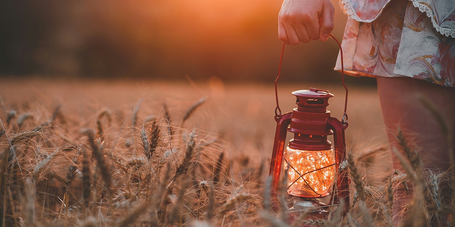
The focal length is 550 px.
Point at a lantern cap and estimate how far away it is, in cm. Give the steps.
Location: (313, 93)
Opposite edges: (292, 92), (332, 94)
Apparent span = √((332 - 292)² + (94 - 92)²) = 40 px
True span ≈ 6.8 cm
Distance = focal length · true span / apparent span = 550 · 6.8 / 40 = 93.5 cm
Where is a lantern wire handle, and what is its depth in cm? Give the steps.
Location: (279, 73)
Opposite edges: (275, 89), (344, 78)
Apparent span = √((344 - 275)² + (89 - 78)²) = 70 px
True span ≈ 12.5 cm
Distance = focal length · true span / apparent span = 550 · 12.5 / 70 = 98.2 cm
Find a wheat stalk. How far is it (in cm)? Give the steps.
Location: (100, 161)
Opposite edges: (88, 129), (111, 193)
Apparent span = √((111 - 88)² + (193 - 129)²) = 68 px
True span ≈ 8.3 cm
Distance = focal length · true span / apparent span = 550 · 8.3 / 68 = 67.1 cm
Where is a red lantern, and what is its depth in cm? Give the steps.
Location: (310, 152)
Opposite edges: (283, 45), (318, 217)
Apparent span = √((318 - 283)² + (217 - 45)²) = 176 px
True span ≈ 30.3 cm
Distance = focal length · true span / apparent span = 550 · 30.3 / 176 = 94.7 cm
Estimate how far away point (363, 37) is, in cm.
101.8
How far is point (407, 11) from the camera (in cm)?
92.1
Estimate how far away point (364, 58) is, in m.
1.016
